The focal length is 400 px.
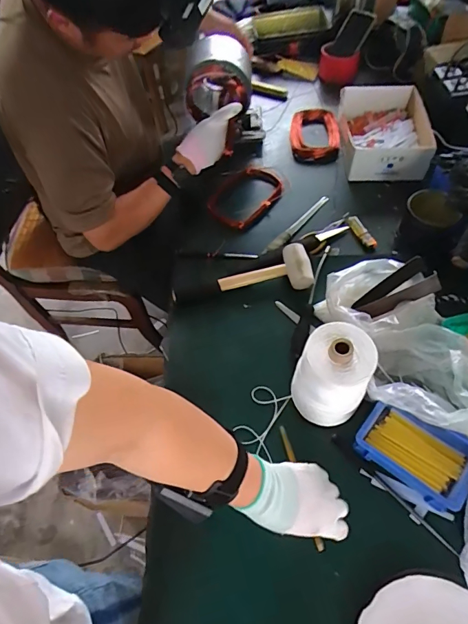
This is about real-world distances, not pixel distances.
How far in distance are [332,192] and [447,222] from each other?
0.25 m

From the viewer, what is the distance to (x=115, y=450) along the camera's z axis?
31.6cm

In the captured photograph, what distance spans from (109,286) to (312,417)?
0.82 meters

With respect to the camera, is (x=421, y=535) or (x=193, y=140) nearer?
(x=421, y=535)

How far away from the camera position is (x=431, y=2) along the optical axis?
45.85 inches

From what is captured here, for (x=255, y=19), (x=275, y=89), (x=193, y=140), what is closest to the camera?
(x=193, y=140)

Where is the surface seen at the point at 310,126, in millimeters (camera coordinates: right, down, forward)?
(192, -464, 1005)

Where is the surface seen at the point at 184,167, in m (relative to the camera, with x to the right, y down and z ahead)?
(-0.110, -0.318, 0.882)

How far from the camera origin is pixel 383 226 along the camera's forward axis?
82.1 centimetres

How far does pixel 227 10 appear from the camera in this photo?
1.25m

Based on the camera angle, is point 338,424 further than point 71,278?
No

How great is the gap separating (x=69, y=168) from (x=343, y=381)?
0.68 m

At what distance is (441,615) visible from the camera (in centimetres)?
48.6

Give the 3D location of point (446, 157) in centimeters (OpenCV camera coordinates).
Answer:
(41.8, -30.4, 79.0)

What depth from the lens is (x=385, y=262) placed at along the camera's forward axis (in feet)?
2.23

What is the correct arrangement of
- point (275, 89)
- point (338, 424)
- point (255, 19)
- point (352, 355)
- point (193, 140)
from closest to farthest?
point (352, 355), point (338, 424), point (193, 140), point (275, 89), point (255, 19)

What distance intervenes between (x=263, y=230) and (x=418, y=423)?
1.597 ft

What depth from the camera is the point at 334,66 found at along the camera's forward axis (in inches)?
42.68

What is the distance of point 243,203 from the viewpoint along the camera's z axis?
87.7 cm

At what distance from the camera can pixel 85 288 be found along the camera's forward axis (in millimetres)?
1208

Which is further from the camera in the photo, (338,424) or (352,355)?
(338,424)

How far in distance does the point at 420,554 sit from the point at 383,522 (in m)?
0.06

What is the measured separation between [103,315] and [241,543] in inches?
42.84
